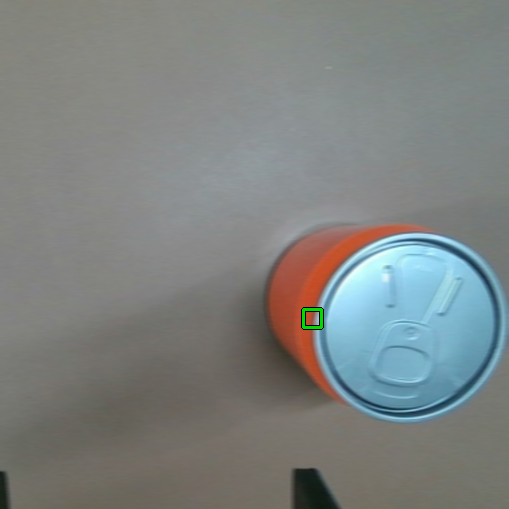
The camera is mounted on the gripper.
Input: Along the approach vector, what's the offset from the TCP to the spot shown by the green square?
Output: 26.4 cm
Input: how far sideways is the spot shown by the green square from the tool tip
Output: right: 12.7 cm
